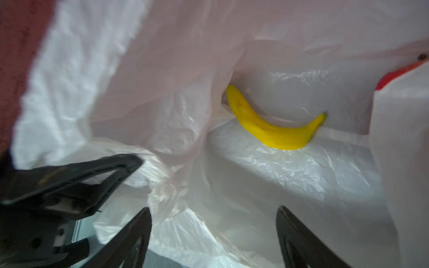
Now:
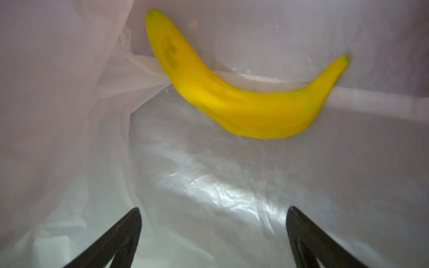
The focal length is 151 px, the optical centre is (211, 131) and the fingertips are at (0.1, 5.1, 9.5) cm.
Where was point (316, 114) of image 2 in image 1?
[309, 139]
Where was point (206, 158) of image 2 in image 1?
[250, 160]
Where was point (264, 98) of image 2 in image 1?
[283, 130]
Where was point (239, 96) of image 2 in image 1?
[271, 128]
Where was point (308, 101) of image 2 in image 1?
[305, 133]
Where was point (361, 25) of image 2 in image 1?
[333, 99]
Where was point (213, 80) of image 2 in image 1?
[258, 119]
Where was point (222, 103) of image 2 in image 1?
[262, 131]
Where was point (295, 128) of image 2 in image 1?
[298, 146]
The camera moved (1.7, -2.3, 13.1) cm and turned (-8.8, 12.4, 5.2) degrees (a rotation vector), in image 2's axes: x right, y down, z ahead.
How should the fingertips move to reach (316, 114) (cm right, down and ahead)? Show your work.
Match in image 1: (309, 139)
Lens distortion: small
Corrected for the turn = (309, 139) rotated by (8.8, -12.4, -5.2) degrees = (268, 109)
Parallax in x = 268 − 316 = -48 px
Pixels from centre = 268 − 211 = 57 px
Depth = (focal length × move right − pixels from centre × move ahead) / parallax = (151 × 1.7 − 57 × 13.1) / (-48) = (256.7 − 746.7) / (-48) = -490 / (-48) = 10.2 cm
Right of the camera = (x − centre x) × depth / focal length = (316 − 211) × 10.2 / 151 = 7.1 cm
Down from the camera = (y − centre y) × depth / focal length = (114 − 131) × 10.2 / 151 = -1.1 cm
From the fingertips = (right, down, depth) − fingertips = (7.1, -1.1, 10.2) − (0.1, 5.1, 9.5) = (7.0, -6.2, 0.7) cm
If I closed now, would that point be between the fingertips? no
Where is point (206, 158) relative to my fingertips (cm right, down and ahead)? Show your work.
Match in image 1: (250, 160)
Lens distortion: small, but non-square pixels can throw off triangulation
Depth ≈ 14.6 cm
Right of the camera ≈ -0.6 cm
Down from the camera ≈ 2.5 cm
From the fingertips = (right, down, depth) − fingertips = (-0.6, 2.5, 14.6) − (0.1, 5.1, 9.5) = (-0.7, -2.6, 5.1) cm
If I closed now, would that point be between the fingertips? no
